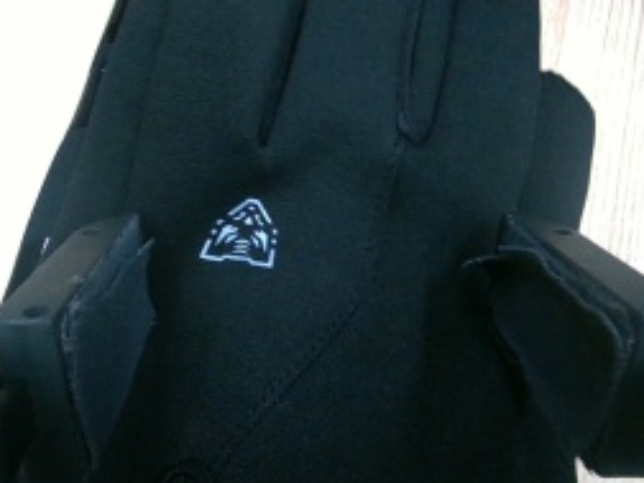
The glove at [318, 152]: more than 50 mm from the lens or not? Yes
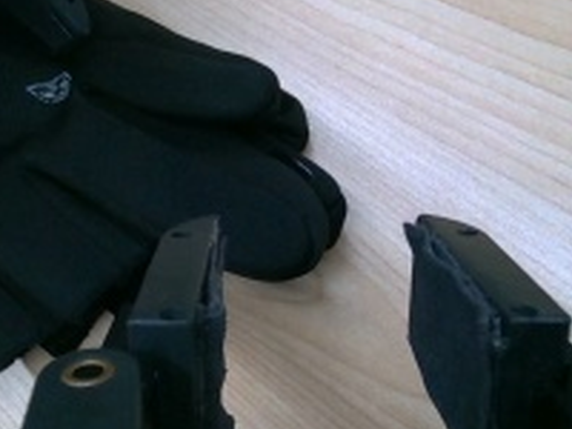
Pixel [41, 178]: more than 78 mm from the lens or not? Yes
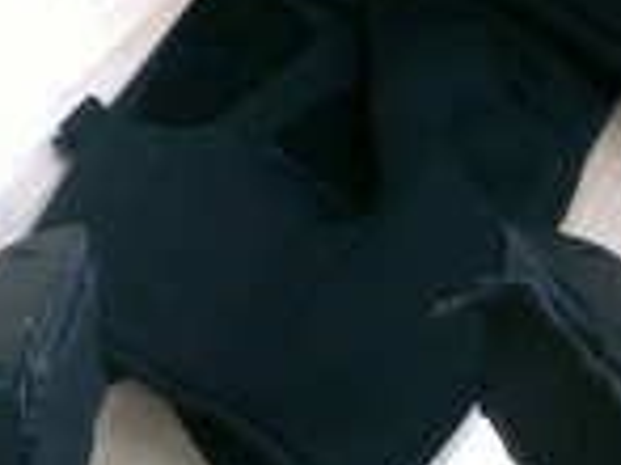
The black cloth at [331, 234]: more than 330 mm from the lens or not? No
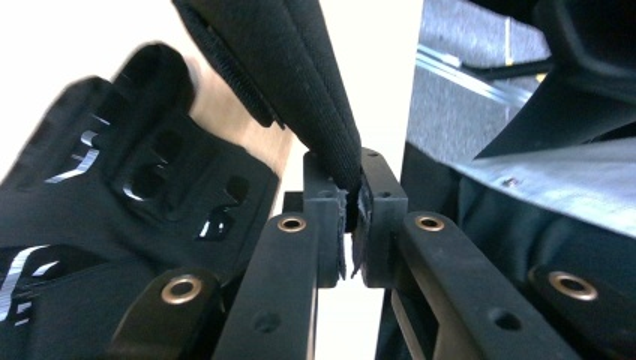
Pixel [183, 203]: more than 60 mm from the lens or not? Yes
